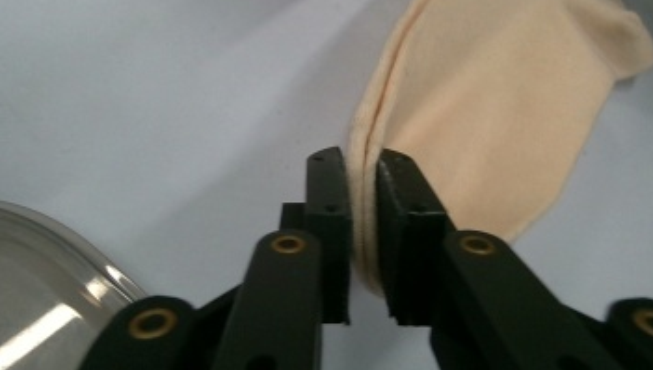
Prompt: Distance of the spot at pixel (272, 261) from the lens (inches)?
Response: 2.6 in

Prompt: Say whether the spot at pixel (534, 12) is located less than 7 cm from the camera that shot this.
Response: No

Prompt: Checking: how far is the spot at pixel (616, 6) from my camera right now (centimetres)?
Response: 18.6 cm

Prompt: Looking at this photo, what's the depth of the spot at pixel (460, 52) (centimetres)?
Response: 15.5 cm

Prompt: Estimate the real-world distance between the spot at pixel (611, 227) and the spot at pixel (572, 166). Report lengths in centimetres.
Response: 2.6 cm

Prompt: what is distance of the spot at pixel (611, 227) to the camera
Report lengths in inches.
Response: 5.8 in

